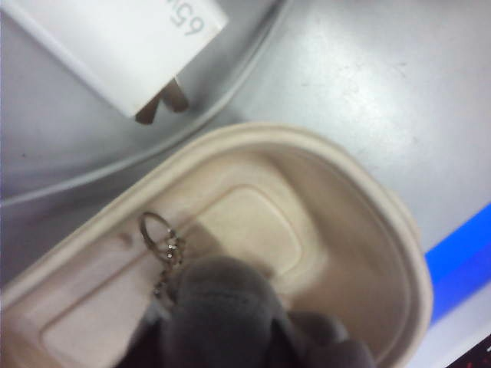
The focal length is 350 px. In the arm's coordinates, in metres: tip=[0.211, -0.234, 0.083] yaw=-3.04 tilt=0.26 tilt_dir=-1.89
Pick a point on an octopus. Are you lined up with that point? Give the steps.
Octopus: at (230, 314)
Where the gripper would land: (217, 324)
Error right in the picture: about 0.003 m
Error up in the picture: about 0.007 m
Picture right, in the arm's axes = (cos(yaw), sin(yaw)) = (cos(-3.04), sin(-3.04)) = (-0.995, -0.101)
Picture up, in the arm's axes = (-sin(yaw), cos(yaw)) = (0.101, -0.995)
Move = error right * picture right + error up * picture up = 0.003 * (-0.995, -0.101) + 0.007 * (0.101, -0.995) = (-0.002, -0.007) m
Goal = tip + move = (0.211, -0.234) + (-0.002, -0.007) = (0.209, -0.241) m
Length of the move = sqrt((-0.002)^2 + (-0.007)^2) = 0.007 m
Lined up (within 0.02 m)? 0.007 < 0.02, so yes
